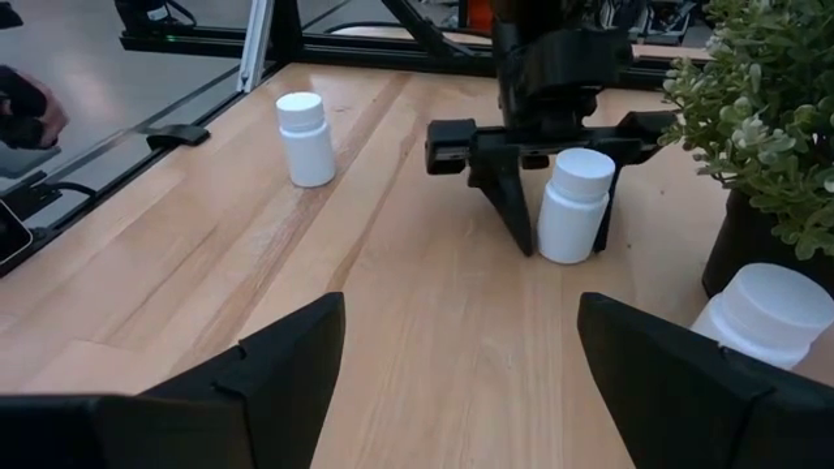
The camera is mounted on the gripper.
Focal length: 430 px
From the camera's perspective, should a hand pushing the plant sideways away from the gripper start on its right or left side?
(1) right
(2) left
2

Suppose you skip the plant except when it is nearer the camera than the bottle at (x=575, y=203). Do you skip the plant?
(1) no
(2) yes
1

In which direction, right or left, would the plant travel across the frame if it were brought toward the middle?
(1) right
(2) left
2

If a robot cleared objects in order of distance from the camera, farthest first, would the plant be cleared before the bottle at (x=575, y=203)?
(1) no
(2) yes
1

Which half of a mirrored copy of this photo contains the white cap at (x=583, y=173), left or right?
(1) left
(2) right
1

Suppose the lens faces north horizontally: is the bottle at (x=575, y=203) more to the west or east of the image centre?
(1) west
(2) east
2

